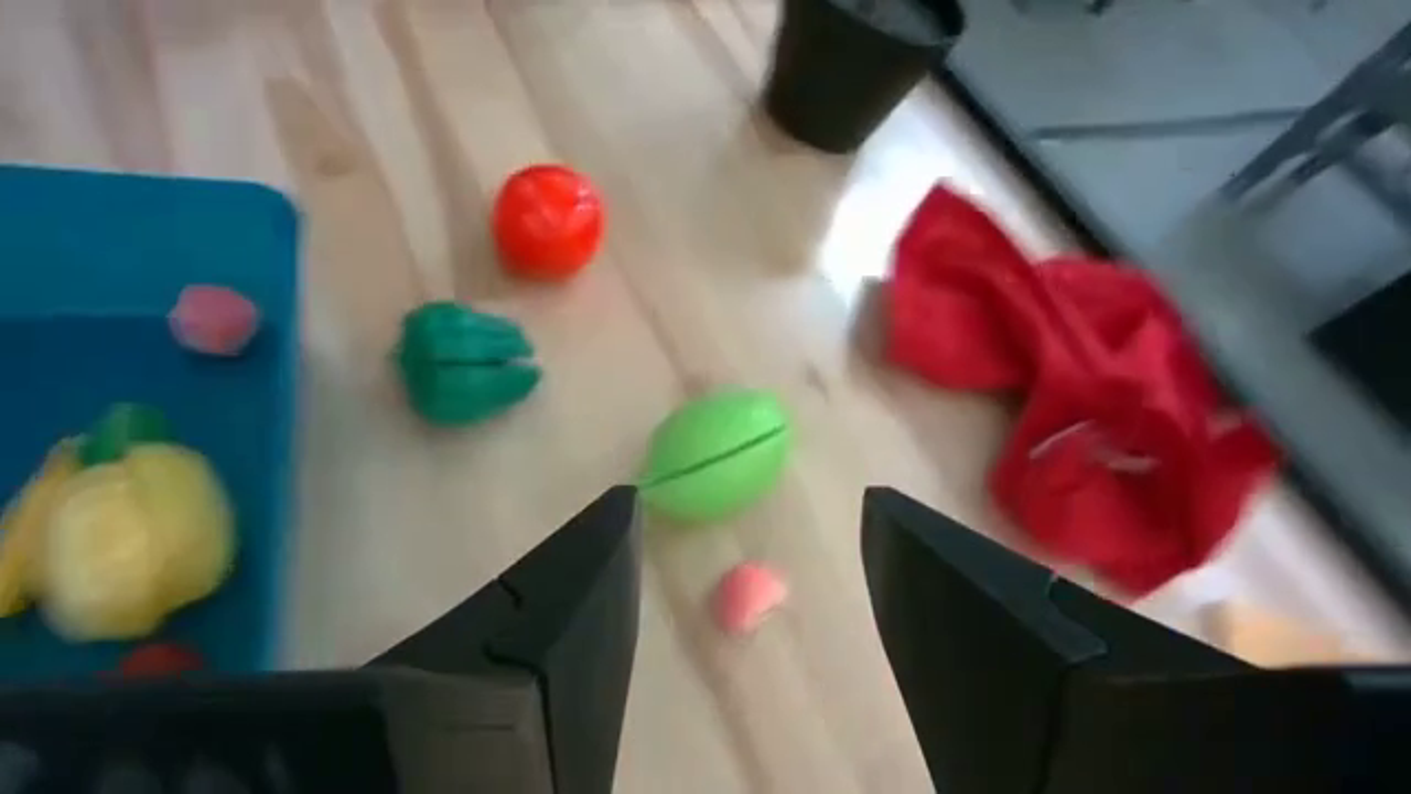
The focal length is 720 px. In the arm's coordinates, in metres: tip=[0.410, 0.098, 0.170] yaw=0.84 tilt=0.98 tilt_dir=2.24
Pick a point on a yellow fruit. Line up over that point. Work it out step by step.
Yellow fruit: at (139, 541)
Spot straight below the gripper: (603, 725)
Gap right in the image ≈ -0.143 m
Gap up in the image ≈ 0.033 m
Image right, in the arm's axes = (cos(yaw), sin(yaw)) = (cos(0.84), sin(0.84)) = (0.667, 0.745)
Image up, in the arm's axes = (-sin(yaw), cos(yaw)) = (-0.745, 0.667)
Move = gap right × image right + gap up × image up = -0.143 × (0.667, 0.745) + 0.033 × (-0.745, 0.667) = (-0.120, -0.085) m
Target = tip + move = (0.410, 0.098) + (-0.120, -0.085) = (0.290, 0.013) m
Distance to move = √((-0.120)² + (-0.085)²) = 0.147 m
Lined up already (within 0.02 m)? 0.147 ≥ 0.02, so no
